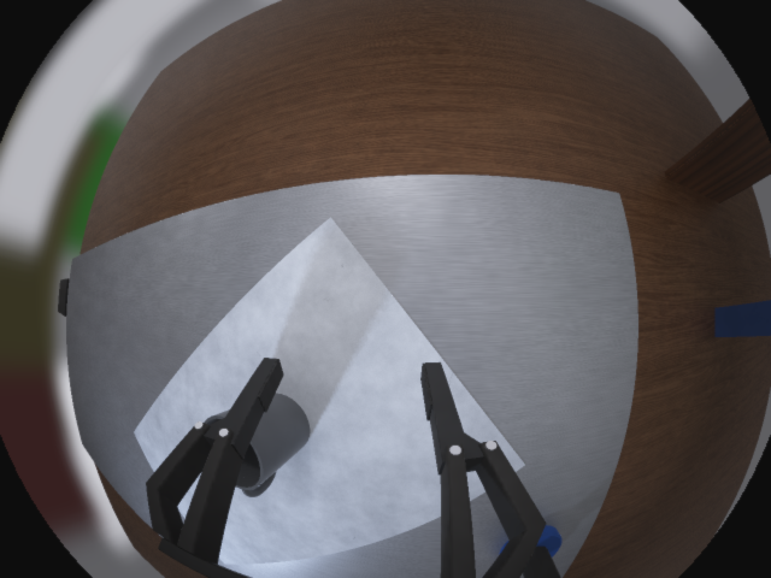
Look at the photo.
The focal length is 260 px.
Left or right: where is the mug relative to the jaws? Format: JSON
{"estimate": "left"}
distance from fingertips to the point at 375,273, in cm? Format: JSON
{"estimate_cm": 14.2}
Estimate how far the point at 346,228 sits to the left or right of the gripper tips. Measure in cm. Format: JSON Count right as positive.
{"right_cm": -2.4}
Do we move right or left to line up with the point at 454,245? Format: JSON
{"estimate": "right"}
